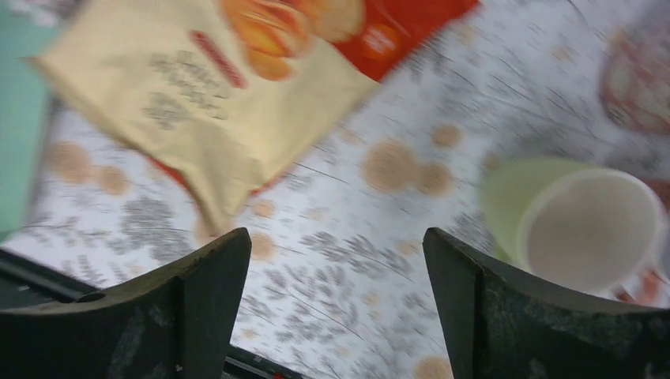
1. Checking alignment with the snack bag @ (217, 82): does the arm go left or right? Reply in plain English.
Aligning the TCP with the snack bag @ (217, 82) requires a shift to the left.
2. Checking alignment with the mug @ (575, 219): does the arm go left or right? Reply in plain English.
Aligning the TCP with the mug @ (575, 219) requires a shift to the right.
3. In the direction the fingers point, how far is the snack bag @ (217, 82) ahead of the jaws (centimetres)? Reply in plain English.
The approach-axis offset between the TCP and the snack bag @ (217, 82) is 15.2 cm.
4. How far ahead of the fingertips, in the direction they point, is the mug @ (575, 219) (centimetres)? Reply in plain English.
The axial distance from the jaws to the mug @ (575, 219) is 7.1 cm.
